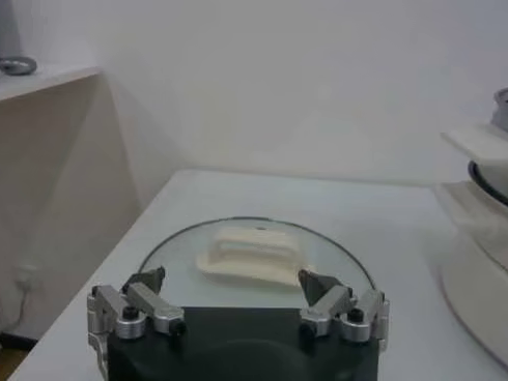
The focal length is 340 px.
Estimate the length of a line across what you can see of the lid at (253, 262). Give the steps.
Real size: about 27.8 cm
Opposite edges: (144, 262), (358, 262)
Size in the image = 358 - 144 = 214 px
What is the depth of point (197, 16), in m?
0.604
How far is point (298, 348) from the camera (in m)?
0.135
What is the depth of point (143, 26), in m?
0.633
